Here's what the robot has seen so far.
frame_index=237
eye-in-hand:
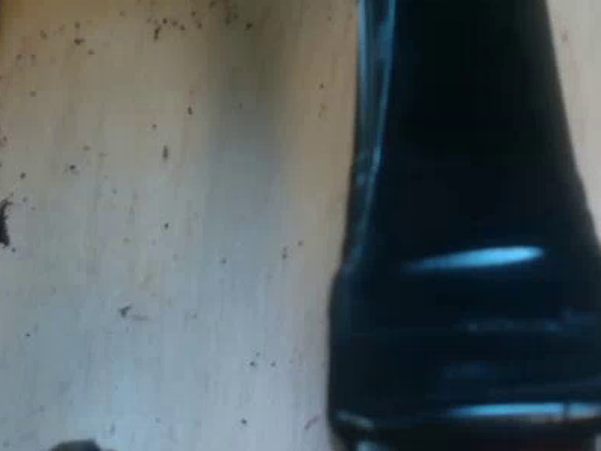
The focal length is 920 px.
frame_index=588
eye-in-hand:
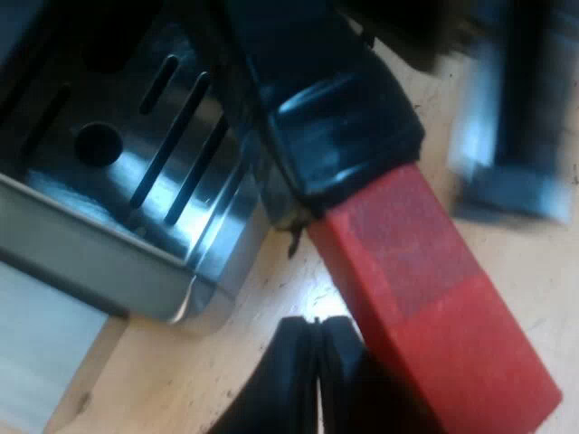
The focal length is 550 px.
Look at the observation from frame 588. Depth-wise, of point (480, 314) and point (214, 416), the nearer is point (480, 314).
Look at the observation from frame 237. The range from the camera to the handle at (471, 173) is 4 in.
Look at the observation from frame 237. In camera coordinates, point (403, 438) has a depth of 3 in.
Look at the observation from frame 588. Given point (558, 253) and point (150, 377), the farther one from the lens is point (558, 253).
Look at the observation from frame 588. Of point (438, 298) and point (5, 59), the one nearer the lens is point (438, 298).
